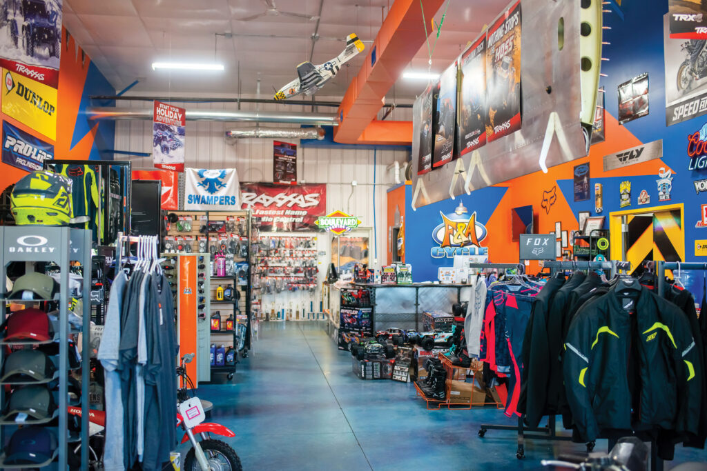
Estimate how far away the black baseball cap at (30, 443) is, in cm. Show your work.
Edge pixels: (5, 448), (57, 448)
Real size ~ 29.8 cm
Size in pixels = 57 - 5 = 52 px
Focal length ~ 540 px
Distance from the camera = focal length * real size / size in pixels = 540 * 29.8 / 52 = 309.5 cm
